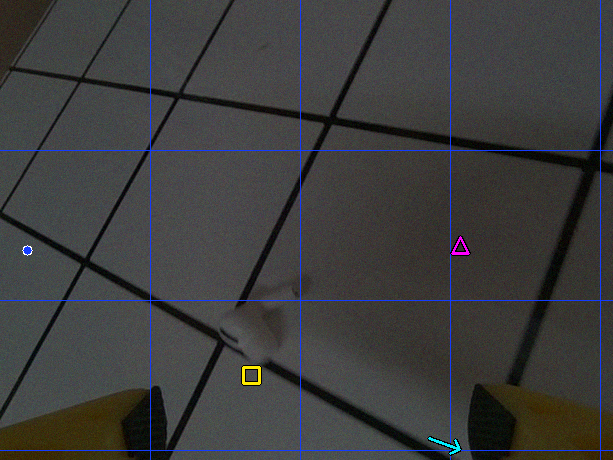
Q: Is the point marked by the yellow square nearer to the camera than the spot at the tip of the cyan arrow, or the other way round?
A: the spot at the tip of the cyan arrow
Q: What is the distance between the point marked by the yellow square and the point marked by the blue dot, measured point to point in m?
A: approximately 0.170 m
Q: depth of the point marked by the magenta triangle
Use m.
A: approximately 0.158 m
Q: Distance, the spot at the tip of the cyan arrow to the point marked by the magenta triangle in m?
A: approximately 0.062 m
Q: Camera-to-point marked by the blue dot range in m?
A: approximately 0.267 m
